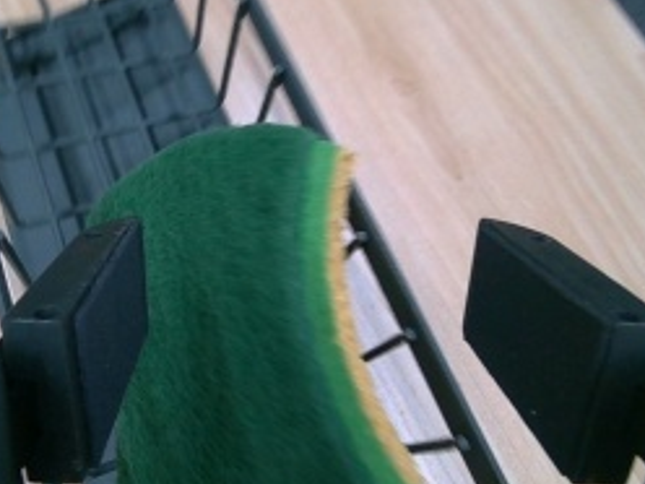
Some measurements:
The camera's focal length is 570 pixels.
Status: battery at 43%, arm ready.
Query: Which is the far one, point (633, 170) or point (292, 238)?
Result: point (633, 170)
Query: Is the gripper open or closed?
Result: The gripper is open.
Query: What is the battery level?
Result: The battery is at 43%.
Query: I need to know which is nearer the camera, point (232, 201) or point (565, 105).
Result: point (232, 201)
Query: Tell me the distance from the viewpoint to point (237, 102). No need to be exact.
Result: 269 mm
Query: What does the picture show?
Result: A fuzzy green item with a tan edge sits in a dark wire basket on a light wooden surface, between two black gripper fingers.
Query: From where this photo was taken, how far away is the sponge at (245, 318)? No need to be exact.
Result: 120 mm
